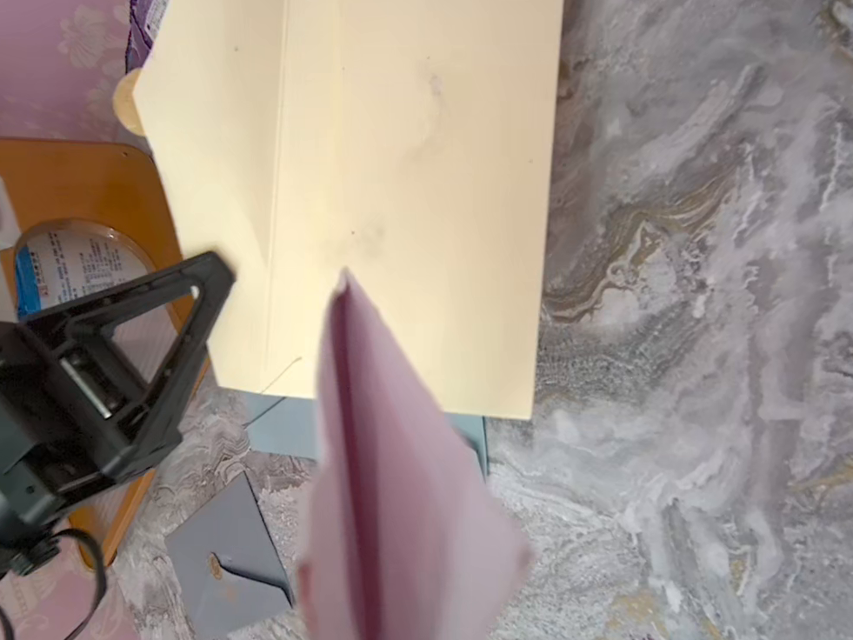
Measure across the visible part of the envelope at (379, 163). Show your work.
Real size ≈ 16.0 cm
Edge pixels: (150, 147), (550, 175)
Size in pixels = √((550 − 150)² + (175 − 147)²) = 401 px
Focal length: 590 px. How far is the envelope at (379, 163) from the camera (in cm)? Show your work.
Distance from the camera = focal length × real size / size in pixels = 590 × 16.0 / 401 = 23.5 cm
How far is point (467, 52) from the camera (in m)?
0.228
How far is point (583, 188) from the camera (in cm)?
23.2
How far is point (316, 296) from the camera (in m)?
0.239
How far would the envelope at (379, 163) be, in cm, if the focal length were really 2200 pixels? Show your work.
Distance from the camera = focal length × real size / size in pixels = 2200 × 16.0 / 401 = 87.8 cm
